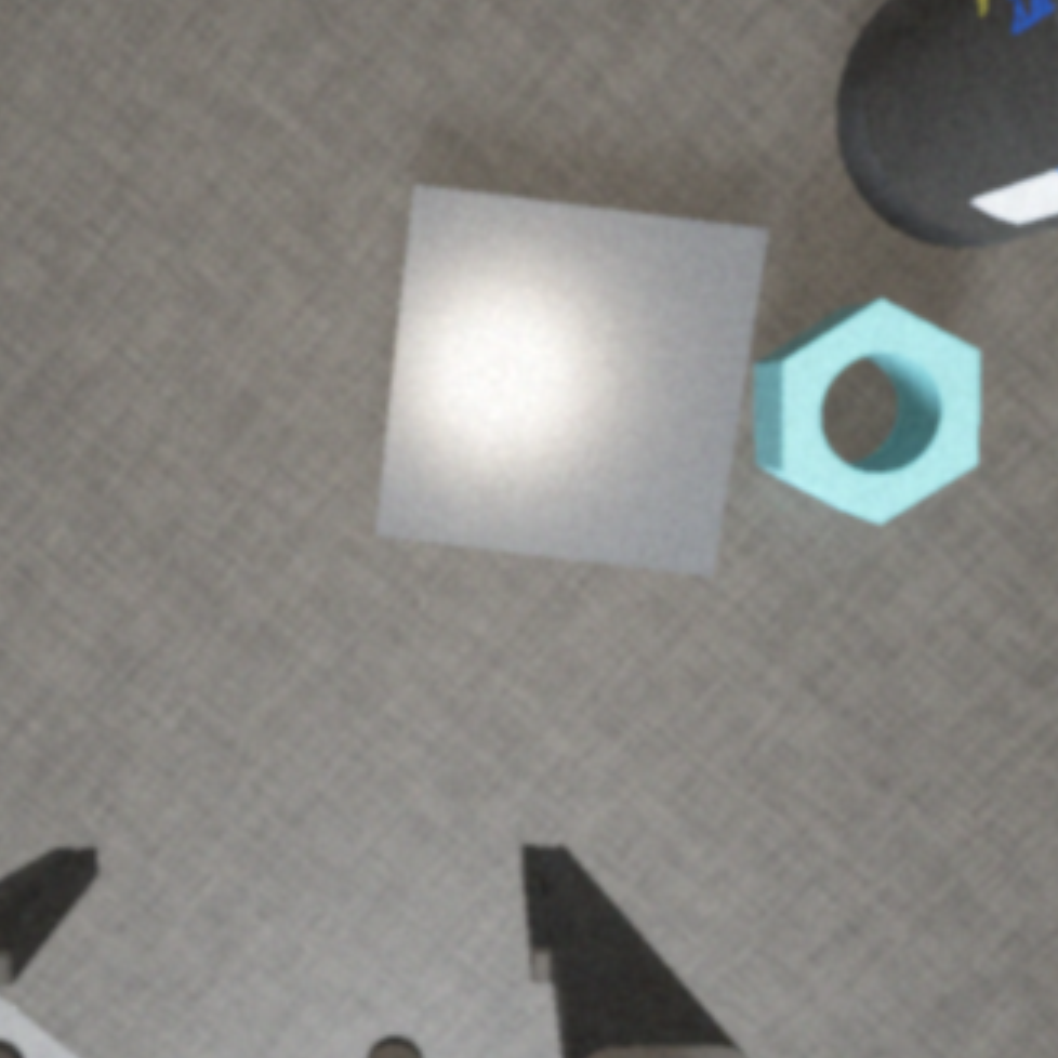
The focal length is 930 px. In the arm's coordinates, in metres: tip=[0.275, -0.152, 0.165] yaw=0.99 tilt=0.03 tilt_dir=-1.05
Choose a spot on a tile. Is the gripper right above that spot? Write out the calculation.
Tile: at (569, 381)
Spot straight below the gripper: (376, 676)
Offset right in the image ≈ 0.043 m
Offset up in the image ≈ 0.068 m
Image right, in the arm's axes = (cos(yaw), sin(yaw)) = (cos(0.99), sin(0.99)) = (0.549, 0.836)
Image up, in the arm's axes = (-sin(yaw), cos(yaw)) = (-0.836, 0.549)
Move = offset right × image right + offset up × image up = 0.043 × (0.549, 0.836) + 0.068 × (-0.836, 0.549) = (-0.033, 0.073) m
New position = tip + move = (0.275, -0.152) + (-0.033, 0.073) = (0.242, -0.079) m
Length of the move = √((-0.033)² + 0.073²) = 0.080 m
Lined up (within 0.02 m)? 0.080 ≥ 0.02, so no
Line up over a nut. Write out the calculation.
Nut: at (920, 420)
Spot straight below the gripper: (376, 676)
Offset right in the image ≈ 0.116 m
Offset up in the image ≈ 0.060 m
Image right, in the arm's axes = (cos(yaw), sin(yaw)) = (cos(0.99), sin(0.99)) = (0.549, 0.836)
Image up, in the arm's axes = (-sin(yaw), cos(yaw)) = (-0.836, 0.549)
Move = offset right × image right + offset up × image up = 0.116 × (0.549, 0.836) + 0.060 × (-0.836, 0.549) = (0.014, 0.130) m
New position = tip + move = (0.275, -0.152) + (0.014, 0.130) = (0.289, -0.022) m
Length of the move = √(0.014² + 0.130²) = 0.131 m
Lined up to begin with (within 0.02 m)? 0.131 ≥ 0.02, so no
